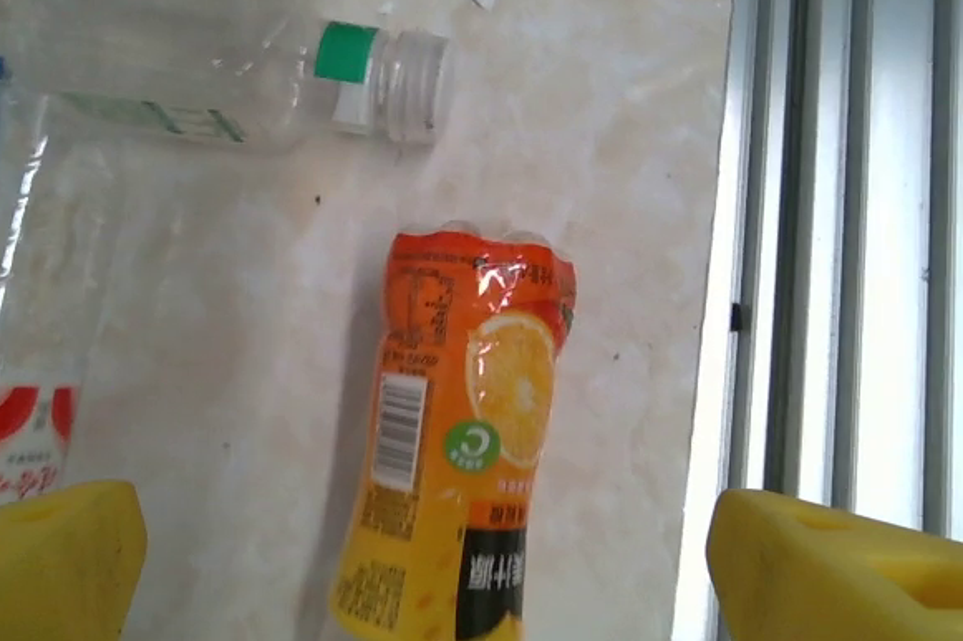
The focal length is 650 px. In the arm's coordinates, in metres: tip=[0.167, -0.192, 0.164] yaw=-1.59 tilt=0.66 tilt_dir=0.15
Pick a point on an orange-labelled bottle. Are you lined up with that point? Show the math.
Orange-labelled bottle: at (458, 459)
Spot straight below the gripper: (469, 465)
Error right in the image ≈ -0.003 m
Error up in the image ≈ 0.001 m
Image right, in the arm's axes = (cos(yaw), sin(yaw)) = (cos(-1.59), sin(-1.59)) = (-0.019, -1.000)
Image up, in the arm's axes = (-sin(yaw), cos(yaw)) = (1.000, -0.019)
Move = error right · image right + error up · image up = -0.003 · (-0.019, -1.000) + 0.001 · (1.000, -0.019) = (0.001, 0.003) m
Goal = tip + move = (0.167, -0.192) + (0.001, 0.003) = (0.168, -0.189) m
Distance to move = √(0.001² + 0.003²) = 0.003 m
Lined up (within 0.02 m)? 0.003 < 0.02, so yes
